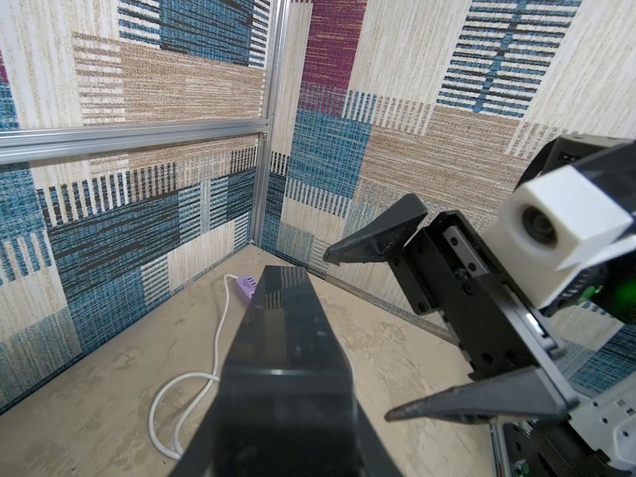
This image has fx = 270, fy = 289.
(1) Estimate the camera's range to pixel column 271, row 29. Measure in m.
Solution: 0.658 m
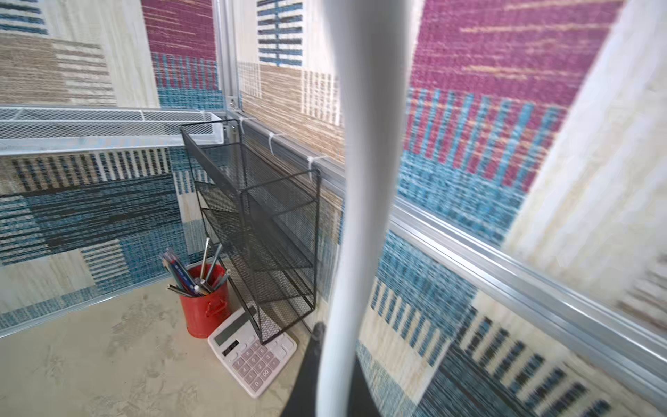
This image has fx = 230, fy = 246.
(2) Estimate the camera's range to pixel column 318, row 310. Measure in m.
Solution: 0.521 m
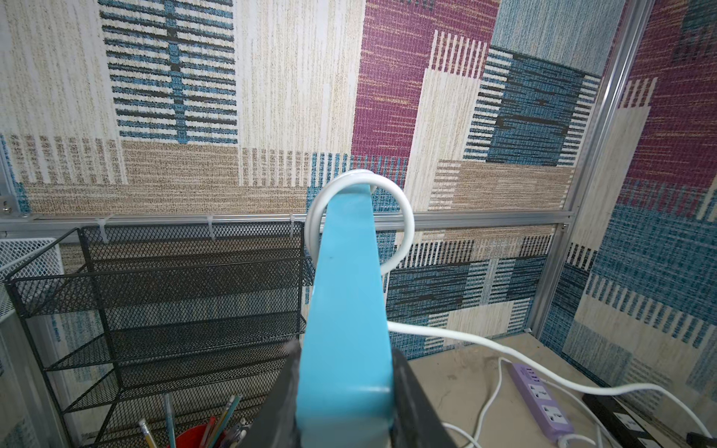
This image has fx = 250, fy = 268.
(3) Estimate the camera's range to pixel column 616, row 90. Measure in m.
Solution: 0.638 m
